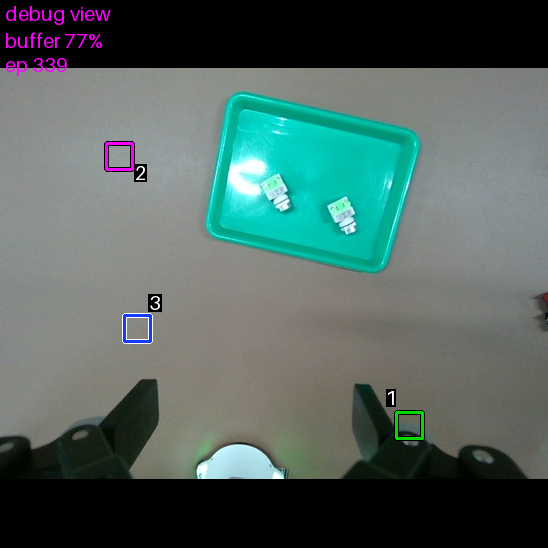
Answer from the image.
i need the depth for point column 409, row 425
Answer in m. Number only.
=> 0.693
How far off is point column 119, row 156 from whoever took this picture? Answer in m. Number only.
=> 0.601
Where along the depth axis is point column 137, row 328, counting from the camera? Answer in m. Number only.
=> 0.666
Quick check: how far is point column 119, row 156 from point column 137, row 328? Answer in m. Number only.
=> 0.330
